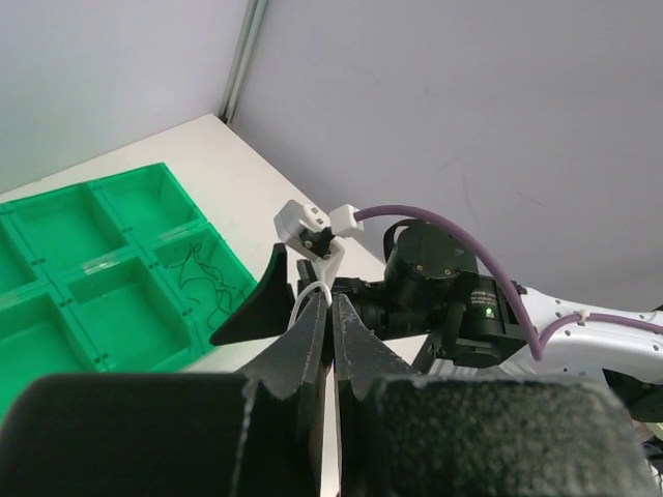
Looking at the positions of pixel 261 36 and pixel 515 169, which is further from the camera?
pixel 261 36

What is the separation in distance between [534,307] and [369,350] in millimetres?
340

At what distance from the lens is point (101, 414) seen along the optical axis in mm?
32

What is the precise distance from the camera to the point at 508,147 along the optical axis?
0.691 metres

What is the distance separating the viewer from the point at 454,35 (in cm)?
64.3

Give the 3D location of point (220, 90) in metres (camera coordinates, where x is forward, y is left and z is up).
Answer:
(0.902, 0.255, 0.367)

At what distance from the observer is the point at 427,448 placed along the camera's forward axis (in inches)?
1.17

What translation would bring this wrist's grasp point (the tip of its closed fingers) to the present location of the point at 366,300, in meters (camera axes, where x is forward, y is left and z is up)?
(0.201, -0.029, -0.022)

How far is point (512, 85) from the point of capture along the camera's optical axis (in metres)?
0.638

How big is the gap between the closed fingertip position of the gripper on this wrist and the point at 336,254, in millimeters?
169

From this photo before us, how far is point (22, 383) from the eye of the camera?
0.511 m

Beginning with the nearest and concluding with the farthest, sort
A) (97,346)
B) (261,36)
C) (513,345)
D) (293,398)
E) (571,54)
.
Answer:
(293,398), (513,345), (97,346), (571,54), (261,36)

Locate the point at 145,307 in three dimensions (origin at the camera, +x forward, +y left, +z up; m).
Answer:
(0.630, 0.294, -0.081)

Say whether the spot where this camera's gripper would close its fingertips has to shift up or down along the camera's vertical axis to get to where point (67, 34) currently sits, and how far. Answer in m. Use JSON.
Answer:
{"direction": "up", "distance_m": 0.312}

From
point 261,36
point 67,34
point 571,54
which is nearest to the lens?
point 67,34

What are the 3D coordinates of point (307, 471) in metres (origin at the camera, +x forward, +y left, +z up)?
(0.065, 0.004, -0.035)

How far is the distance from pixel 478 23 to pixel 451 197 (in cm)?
30.1

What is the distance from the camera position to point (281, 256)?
380 mm

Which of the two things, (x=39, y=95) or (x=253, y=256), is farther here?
(x=253, y=256)

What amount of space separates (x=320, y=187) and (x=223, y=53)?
345mm

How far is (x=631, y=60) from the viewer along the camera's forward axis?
1.800 feet

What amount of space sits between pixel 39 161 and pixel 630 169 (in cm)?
92.8

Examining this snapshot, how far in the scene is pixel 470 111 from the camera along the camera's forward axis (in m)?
0.692

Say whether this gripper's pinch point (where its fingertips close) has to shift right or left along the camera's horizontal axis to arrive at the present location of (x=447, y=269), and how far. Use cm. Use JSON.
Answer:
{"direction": "right", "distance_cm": 8.7}

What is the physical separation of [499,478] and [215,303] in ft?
2.261

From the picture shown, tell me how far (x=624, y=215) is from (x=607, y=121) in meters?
0.159

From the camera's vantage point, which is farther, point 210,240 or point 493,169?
point 493,169
